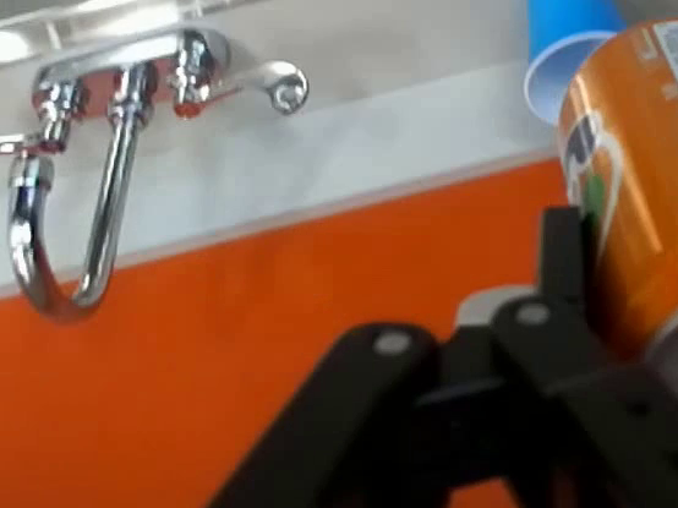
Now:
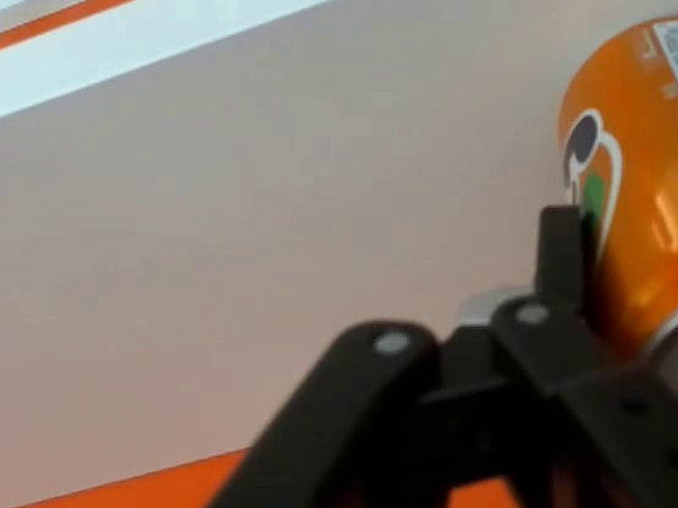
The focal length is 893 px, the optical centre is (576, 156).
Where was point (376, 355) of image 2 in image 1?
on the gripper
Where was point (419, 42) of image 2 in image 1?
out of view
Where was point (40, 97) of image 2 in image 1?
out of view
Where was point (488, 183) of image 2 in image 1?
out of view
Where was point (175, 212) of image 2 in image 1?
out of view
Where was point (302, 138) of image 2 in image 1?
out of view
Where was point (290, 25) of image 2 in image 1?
out of view
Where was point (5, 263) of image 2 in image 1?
out of view
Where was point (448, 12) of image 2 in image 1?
out of view
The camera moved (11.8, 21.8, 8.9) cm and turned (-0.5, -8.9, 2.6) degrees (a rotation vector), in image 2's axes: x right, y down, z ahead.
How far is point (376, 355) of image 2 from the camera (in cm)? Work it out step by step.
In image 1: it moves with the camera, so can't triangulate
Depth by eye ~ 11.2 cm
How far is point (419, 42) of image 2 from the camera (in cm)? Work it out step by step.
In image 1: out of view, so can't triangulate
Depth by eye ~ 20.5 cm
